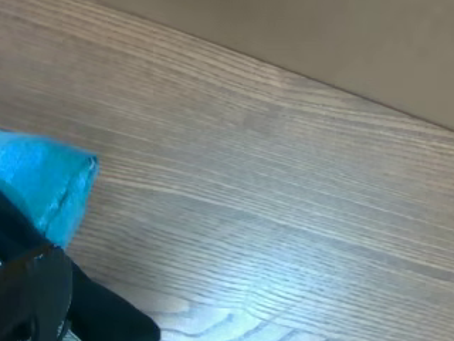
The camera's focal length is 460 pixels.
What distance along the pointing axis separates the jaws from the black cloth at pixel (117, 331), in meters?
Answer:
Around 0.149 meters to go.
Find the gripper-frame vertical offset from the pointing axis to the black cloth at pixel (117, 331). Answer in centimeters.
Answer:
You'd move 21.1 centimeters down.
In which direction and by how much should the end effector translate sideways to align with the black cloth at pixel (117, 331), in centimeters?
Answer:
About 12.3 centimeters to the left.
